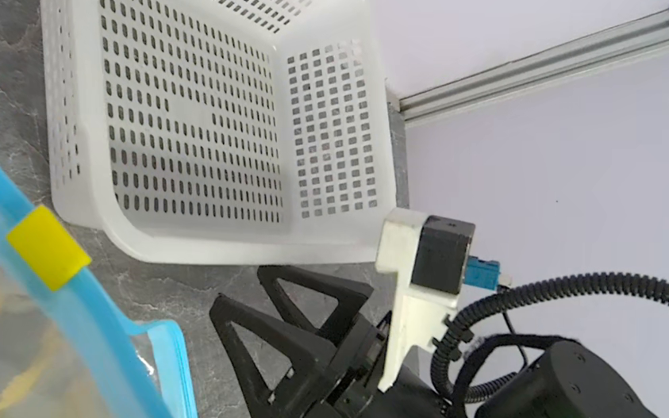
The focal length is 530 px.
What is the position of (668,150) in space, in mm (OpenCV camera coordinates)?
(411, -65, 773)

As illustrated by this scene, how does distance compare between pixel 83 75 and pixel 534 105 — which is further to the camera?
pixel 534 105

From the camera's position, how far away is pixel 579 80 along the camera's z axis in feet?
2.739

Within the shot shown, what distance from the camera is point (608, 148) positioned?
2.638 feet

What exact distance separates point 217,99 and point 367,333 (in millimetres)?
267

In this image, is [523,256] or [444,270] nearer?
[444,270]

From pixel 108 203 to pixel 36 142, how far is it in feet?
0.387

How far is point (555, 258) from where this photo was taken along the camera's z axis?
0.807 meters

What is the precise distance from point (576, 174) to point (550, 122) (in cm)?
7.9

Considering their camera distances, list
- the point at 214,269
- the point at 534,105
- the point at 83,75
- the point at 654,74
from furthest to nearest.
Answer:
the point at 534,105
the point at 654,74
the point at 214,269
the point at 83,75

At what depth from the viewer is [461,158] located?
89.1 centimetres

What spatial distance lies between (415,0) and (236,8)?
0.263m

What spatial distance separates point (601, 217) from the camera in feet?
2.599

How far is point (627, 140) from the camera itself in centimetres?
79.5

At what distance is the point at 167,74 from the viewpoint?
17.11 inches

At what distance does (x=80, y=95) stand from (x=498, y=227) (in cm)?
70.3

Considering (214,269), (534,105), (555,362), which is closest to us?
(555,362)

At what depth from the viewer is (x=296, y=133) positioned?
1.855 feet

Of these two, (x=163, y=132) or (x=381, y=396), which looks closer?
(x=381, y=396)

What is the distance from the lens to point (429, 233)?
0.282m

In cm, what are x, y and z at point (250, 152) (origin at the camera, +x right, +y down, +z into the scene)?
(-8.3, -5.0, 51.6)

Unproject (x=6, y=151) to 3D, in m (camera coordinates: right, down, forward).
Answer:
(-0.206, -0.035, 0.309)

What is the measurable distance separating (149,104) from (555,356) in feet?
1.053
